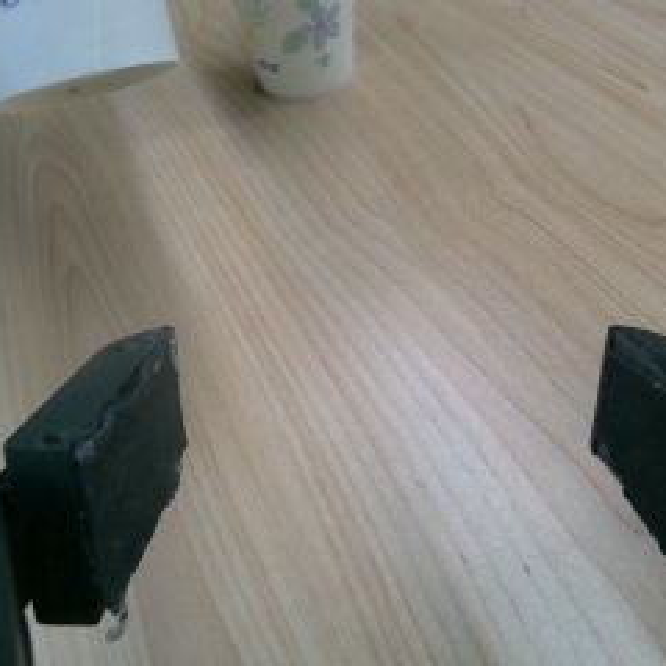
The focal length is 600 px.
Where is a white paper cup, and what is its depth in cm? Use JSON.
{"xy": [54, 51], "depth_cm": 14.7}
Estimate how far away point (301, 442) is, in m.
0.203
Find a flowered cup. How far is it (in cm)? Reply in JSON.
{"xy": [298, 31], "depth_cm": 28.9}
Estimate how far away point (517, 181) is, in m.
0.266
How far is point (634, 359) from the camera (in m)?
0.088
